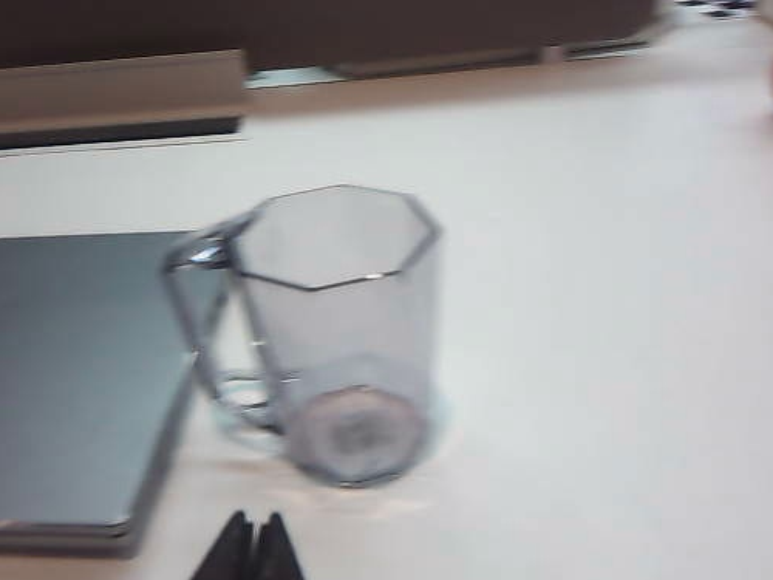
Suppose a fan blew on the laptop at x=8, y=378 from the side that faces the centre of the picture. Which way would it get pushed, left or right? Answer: left
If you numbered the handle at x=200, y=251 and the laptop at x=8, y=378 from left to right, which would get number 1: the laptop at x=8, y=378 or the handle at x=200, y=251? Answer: the laptop
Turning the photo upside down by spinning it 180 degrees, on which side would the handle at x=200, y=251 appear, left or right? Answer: right
